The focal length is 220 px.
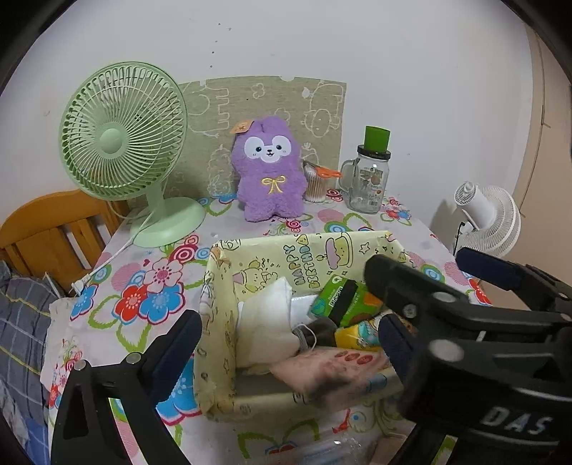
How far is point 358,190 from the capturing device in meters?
0.43

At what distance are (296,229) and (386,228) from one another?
0.18 m

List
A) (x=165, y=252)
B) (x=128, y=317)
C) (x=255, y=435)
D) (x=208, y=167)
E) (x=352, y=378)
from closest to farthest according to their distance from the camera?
(x=352, y=378), (x=255, y=435), (x=128, y=317), (x=165, y=252), (x=208, y=167)

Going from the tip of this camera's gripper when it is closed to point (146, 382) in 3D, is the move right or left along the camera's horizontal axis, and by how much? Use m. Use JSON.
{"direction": "left", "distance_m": 0.050}

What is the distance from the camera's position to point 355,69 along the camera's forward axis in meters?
0.36

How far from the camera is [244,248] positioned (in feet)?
0.68

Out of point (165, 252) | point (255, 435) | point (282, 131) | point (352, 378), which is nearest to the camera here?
point (352, 378)

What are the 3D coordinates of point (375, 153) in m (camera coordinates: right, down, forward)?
(0.169, -0.188, 0.374)

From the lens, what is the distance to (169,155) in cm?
26.2

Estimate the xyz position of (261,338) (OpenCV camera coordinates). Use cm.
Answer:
(-2.2, 7.1, 16.7)

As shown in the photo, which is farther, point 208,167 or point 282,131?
point 208,167

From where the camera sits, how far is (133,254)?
0.33 m

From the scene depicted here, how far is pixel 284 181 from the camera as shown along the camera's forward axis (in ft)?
1.28

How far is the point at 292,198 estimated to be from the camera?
406mm

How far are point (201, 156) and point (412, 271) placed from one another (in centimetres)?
49.2

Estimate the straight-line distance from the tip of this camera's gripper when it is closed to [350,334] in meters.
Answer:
0.07

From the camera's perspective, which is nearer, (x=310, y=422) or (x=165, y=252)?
(x=310, y=422)

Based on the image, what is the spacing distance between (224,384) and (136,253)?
12.65 inches

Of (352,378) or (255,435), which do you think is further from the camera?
(255,435)

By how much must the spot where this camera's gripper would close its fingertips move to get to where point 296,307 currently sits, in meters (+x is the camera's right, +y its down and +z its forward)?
(0.010, 0.032, 0.122)

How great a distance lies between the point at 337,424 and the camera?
0.15 meters

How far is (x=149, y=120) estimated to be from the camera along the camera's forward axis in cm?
20.2

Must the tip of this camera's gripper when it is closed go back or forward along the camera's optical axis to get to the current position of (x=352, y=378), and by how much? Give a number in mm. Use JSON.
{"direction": "back", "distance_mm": 21}

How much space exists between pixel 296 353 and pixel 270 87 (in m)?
0.48

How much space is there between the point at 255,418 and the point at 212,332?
6.9 cm

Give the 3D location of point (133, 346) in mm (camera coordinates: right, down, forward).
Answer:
(-188, 117, 200)

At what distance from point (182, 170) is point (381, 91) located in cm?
52.5
